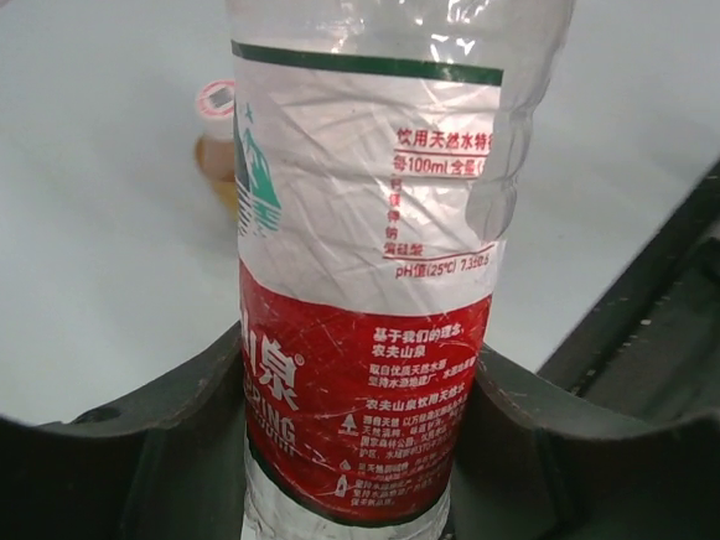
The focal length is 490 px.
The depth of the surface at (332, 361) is 82 millimeters.
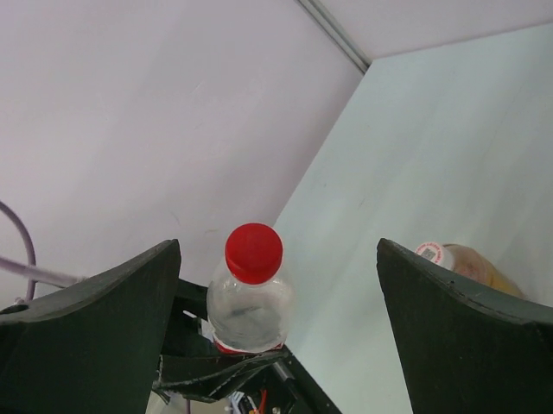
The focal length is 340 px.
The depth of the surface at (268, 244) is 178 millimeters.
